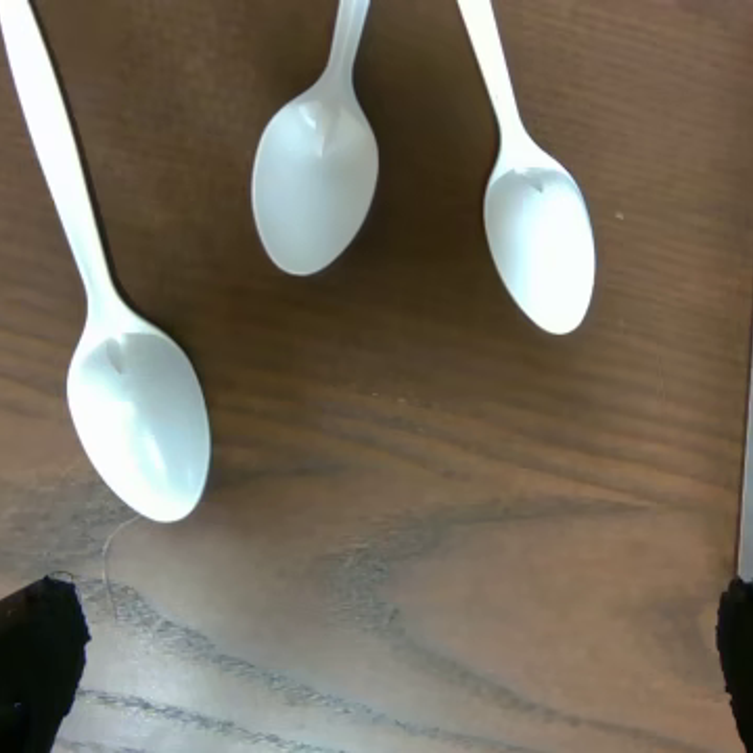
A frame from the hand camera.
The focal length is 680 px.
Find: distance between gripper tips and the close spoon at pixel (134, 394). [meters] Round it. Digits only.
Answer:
0.13
